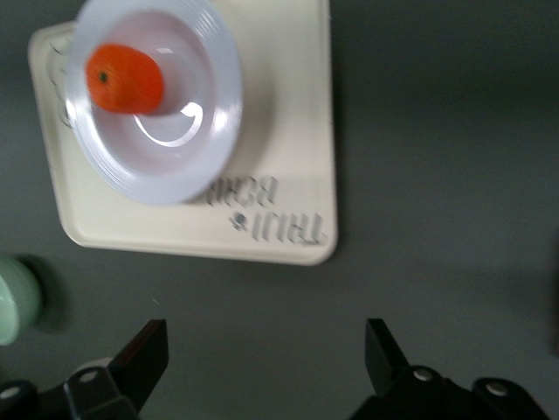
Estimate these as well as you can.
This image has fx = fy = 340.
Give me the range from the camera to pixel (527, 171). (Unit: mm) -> 266
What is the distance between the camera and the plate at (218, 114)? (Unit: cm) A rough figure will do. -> 33
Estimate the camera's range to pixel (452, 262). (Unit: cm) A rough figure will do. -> 30
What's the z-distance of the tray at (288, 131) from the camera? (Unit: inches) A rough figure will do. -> 13
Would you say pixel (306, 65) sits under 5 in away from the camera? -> No
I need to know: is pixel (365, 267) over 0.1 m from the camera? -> Yes
